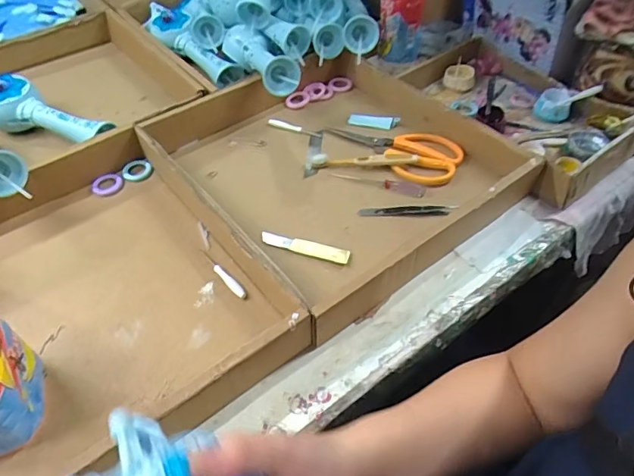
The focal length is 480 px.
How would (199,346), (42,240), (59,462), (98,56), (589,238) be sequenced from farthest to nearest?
(98,56), (589,238), (42,240), (199,346), (59,462)

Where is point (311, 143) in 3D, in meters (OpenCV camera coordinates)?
(-0.007, -0.130, 0.664)

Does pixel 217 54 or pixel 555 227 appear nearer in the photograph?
pixel 555 227

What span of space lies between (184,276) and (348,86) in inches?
16.72

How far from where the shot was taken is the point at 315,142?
26.22 inches

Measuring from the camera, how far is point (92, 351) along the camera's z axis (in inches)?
17.90

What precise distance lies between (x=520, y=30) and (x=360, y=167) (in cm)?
33.9

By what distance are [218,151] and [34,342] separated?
1.055 feet

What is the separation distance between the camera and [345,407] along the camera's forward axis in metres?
0.43

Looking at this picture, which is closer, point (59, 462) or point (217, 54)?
point (59, 462)

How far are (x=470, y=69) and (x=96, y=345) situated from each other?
65.9cm

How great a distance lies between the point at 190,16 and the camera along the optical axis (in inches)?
30.73

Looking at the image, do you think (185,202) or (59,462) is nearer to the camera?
(59,462)

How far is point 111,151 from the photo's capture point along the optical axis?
0.61m

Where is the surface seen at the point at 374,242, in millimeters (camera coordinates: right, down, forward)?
(64, 5, 538)

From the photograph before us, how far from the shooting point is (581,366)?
0.31 metres

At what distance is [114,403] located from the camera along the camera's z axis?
426 mm

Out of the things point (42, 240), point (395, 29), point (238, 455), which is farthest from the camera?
point (395, 29)

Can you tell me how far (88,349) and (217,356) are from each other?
0.12m

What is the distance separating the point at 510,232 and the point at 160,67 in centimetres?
55.9

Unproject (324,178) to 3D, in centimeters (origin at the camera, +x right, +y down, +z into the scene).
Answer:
(1.0, -7.7, 62.1)

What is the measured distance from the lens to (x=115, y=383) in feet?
1.43

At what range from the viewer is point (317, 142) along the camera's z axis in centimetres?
66.5
